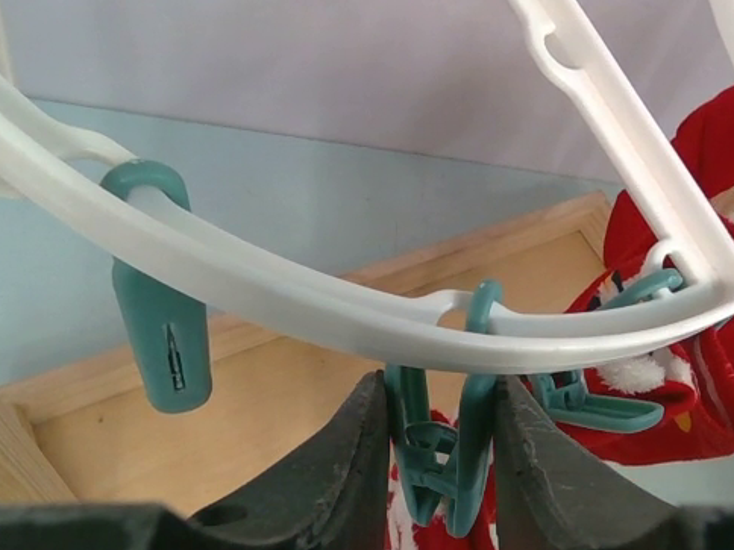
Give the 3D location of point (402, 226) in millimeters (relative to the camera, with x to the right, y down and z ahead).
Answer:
(39, -49, 671)

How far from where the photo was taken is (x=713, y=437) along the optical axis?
0.607 feet

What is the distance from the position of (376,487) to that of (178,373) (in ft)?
0.165

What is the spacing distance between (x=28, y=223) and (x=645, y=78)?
23.07 inches

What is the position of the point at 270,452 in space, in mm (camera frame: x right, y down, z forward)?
(-74, 140, 520)

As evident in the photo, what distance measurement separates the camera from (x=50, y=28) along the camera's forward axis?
61.1 centimetres

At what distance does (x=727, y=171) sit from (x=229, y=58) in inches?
20.15

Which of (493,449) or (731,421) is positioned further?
(731,421)

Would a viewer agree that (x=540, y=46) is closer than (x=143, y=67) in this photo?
Yes

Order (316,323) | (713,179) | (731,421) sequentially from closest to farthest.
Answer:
1. (316,323)
2. (731,421)
3. (713,179)

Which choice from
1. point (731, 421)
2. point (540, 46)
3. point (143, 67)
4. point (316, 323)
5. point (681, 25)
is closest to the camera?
point (316, 323)

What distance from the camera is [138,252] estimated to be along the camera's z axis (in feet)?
0.344

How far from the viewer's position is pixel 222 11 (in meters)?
0.588

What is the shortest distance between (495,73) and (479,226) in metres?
0.155

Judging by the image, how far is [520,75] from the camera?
0.631m

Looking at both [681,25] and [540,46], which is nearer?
[540,46]

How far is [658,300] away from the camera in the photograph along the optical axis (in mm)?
137

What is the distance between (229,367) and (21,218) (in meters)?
0.227

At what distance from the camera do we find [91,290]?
579mm

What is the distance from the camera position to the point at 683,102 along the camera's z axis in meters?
0.651

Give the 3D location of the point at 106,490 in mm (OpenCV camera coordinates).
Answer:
(-185, 156, 488)

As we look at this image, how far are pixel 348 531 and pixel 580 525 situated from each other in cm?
2.7

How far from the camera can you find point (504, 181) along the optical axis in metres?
0.730
